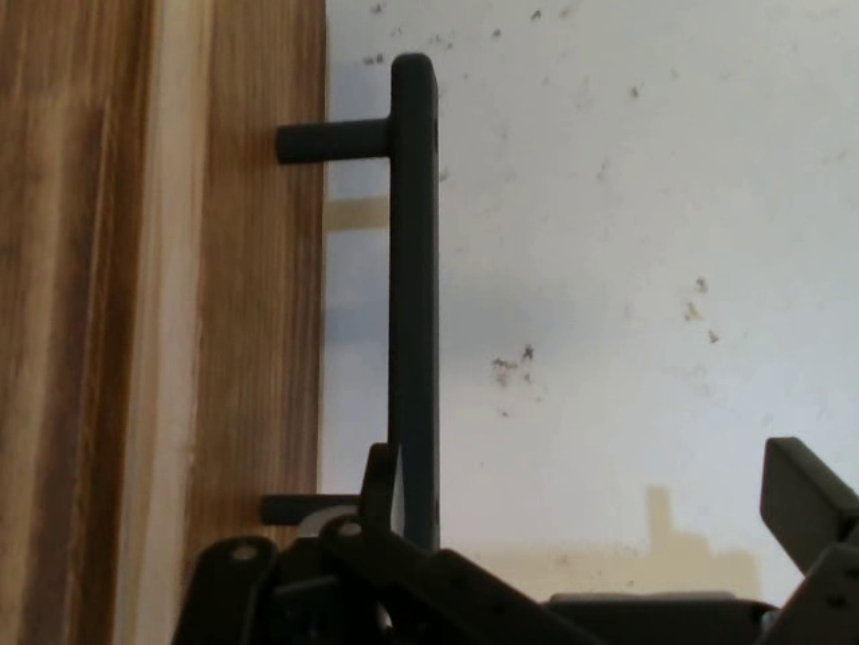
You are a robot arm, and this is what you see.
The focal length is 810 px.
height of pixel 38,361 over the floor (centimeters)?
13.7 cm
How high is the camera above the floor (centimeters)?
31.4 cm
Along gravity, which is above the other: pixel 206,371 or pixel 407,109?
pixel 206,371
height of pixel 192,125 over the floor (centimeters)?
12.0 cm
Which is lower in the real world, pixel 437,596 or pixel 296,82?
pixel 296,82
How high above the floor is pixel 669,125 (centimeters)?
0.0 cm
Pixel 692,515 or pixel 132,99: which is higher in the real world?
pixel 132,99
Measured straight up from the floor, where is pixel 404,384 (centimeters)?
7.5 cm
